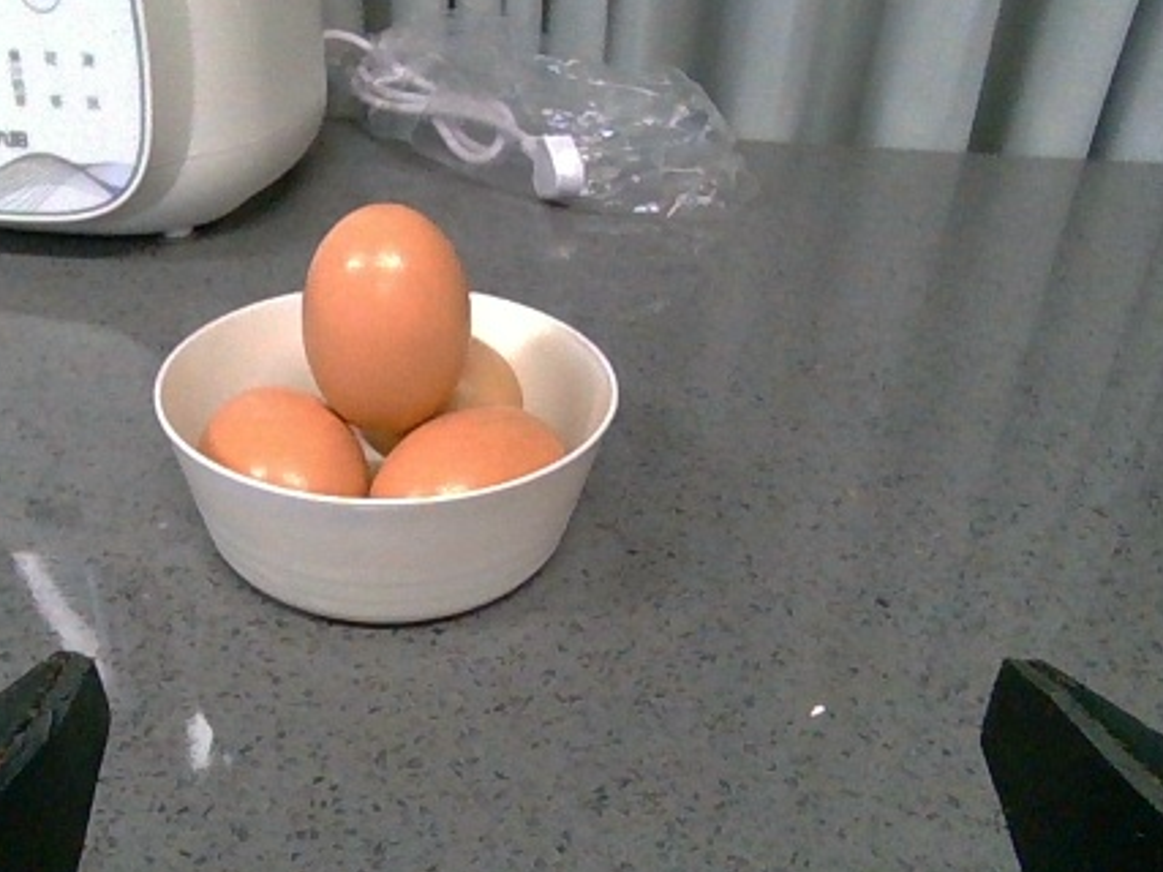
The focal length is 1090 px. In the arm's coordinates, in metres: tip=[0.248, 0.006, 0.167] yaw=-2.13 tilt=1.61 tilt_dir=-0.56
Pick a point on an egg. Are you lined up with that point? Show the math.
Egg: pixel (385, 317)
Where the gripper would land, going straight down: below the image
Offset right in the image: about -0.021 m
Offset up in the image: about 0.170 m
Image right, in the arm's axes = (cos(yaw), sin(yaw)) = (cos(-2.13), sin(-2.13)) = (-0.531, -0.848)
Image up, in the arm's axes = (-sin(yaw), cos(yaw)) = (0.848, -0.531)
Move = offset right * image right + offset up * image up = -0.021 * (-0.531, -0.848) + 0.170 * (0.848, -0.531) = (0.155, -0.072) m
Target = tip + move = (0.248, 0.006) + (0.155, -0.072) = (0.403, -0.066) m
Length of the move = sqrt(0.155^2 + (-0.072)^2) = 0.171 m
Lined up (within 0.02 m)? 0.171 >= 0.02, so no
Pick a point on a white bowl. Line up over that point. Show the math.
White bowl: pixel (385, 554)
Where the gripper would land, going straight down: below the image
Offset right in the image: about -0.021 m
Offset up in the image: about 0.128 m
Image right, in the arm's axes = (cos(yaw), sin(yaw)) = (cos(-2.13), sin(-2.13)) = (-0.531, -0.848)
Image up, in the arm's axes = (-sin(yaw), cos(yaw)) = (0.848, -0.531)
Move = offset right * image right + offset up * image up = -0.021 * (-0.531, -0.848) + 0.128 * (0.848, -0.531) = (0.120, -0.050) m
Target = tip + move = (0.248, 0.006) + (0.120, -0.050) = (0.368, -0.044) m
Length of the move = sqrt(0.120^2 + (-0.050)^2) = 0.130 m
Lined up before moving (within 0.02 m)? 0.130 >= 0.02, so no
